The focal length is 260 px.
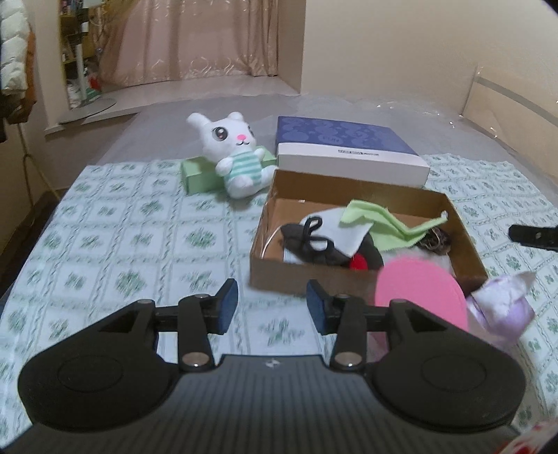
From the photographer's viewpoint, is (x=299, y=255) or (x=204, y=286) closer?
(x=204, y=286)

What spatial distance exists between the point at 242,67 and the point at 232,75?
0.112 meters

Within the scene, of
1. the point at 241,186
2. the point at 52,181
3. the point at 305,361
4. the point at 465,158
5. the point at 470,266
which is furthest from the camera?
the point at 52,181

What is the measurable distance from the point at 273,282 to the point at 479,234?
0.460 meters

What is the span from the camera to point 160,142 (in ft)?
2.249

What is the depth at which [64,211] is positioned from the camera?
41.4 centimetres

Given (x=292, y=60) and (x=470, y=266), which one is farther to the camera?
(x=292, y=60)

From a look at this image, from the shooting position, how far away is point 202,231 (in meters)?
0.416

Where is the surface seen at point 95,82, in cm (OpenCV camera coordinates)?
(-131.8, -102.8, 139.8)

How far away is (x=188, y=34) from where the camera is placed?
1471 millimetres

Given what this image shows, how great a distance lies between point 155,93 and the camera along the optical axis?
1358mm

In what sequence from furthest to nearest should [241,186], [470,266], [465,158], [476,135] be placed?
[476,135], [465,158], [241,186], [470,266]

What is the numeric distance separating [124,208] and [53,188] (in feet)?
4.386

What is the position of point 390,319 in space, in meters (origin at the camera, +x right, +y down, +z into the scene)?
(0.044, 0.036, 0.084)

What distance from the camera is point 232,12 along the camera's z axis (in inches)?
56.11

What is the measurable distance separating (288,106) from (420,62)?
0.955 m

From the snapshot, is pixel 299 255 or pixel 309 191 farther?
pixel 309 191

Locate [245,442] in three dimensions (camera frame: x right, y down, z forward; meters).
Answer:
(-0.005, 0.041, 0.035)

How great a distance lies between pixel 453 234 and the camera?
37.8 centimetres

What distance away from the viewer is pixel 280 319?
303mm

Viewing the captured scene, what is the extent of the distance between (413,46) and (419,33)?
109mm

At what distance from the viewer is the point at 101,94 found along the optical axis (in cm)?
148.1

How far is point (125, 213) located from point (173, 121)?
52.0 centimetres
